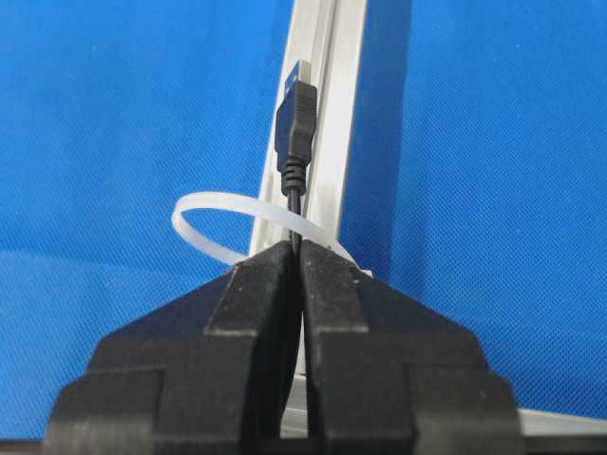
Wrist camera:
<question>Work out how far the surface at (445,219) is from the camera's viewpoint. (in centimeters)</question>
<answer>25.0 cm</answer>
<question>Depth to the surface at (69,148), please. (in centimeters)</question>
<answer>25.6 cm</answer>
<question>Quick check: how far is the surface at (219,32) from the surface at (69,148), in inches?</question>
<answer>3.4 in</answer>
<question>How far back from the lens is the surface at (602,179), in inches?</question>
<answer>10.3 in</answer>
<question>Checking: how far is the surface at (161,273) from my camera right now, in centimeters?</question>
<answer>23.5 cm</answer>
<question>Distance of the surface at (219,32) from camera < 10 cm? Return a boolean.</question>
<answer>False</answer>
